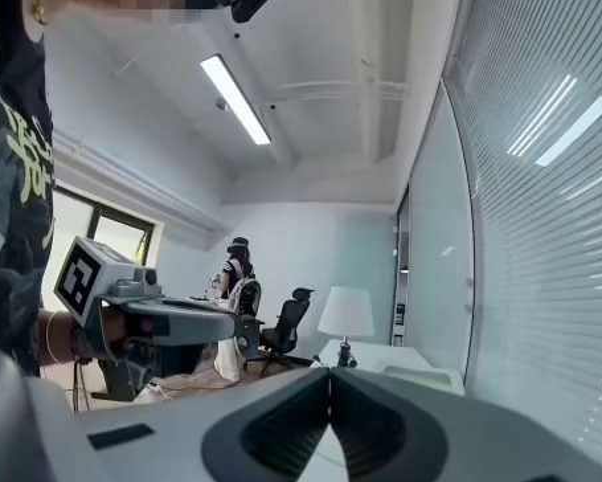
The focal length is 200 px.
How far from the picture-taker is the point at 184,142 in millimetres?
2799

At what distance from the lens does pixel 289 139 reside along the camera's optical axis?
125.73 inches

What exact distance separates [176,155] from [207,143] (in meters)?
0.672

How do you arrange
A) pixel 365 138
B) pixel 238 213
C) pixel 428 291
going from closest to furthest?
pixel 428 291, pixel 365 138, pixel 238 213

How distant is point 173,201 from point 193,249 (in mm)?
936

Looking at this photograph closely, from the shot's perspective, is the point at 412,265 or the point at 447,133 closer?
the point at 447,133

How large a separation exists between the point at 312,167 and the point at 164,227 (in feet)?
8.237

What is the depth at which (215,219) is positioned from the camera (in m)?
3.185

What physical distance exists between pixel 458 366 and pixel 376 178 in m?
2.967

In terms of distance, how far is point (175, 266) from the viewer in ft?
9.426

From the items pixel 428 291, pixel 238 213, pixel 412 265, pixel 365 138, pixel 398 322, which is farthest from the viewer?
pixel 238 213

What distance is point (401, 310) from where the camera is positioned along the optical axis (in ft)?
7.247

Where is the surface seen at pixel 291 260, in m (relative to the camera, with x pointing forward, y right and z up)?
(2.905, -0.138, -0.277)

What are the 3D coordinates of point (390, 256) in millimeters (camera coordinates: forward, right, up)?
(2526, 1220, -190)

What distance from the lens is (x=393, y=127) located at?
2587mm

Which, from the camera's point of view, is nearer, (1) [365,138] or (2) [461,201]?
(2) [461,201]

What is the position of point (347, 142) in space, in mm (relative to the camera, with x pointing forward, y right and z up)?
(3055, 709, 1614)

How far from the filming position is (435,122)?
1068 millimetres

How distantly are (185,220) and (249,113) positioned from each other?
1.919 meters

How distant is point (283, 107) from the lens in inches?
102.44

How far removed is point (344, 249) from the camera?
2.741 m

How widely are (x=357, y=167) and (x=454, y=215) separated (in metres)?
2.620
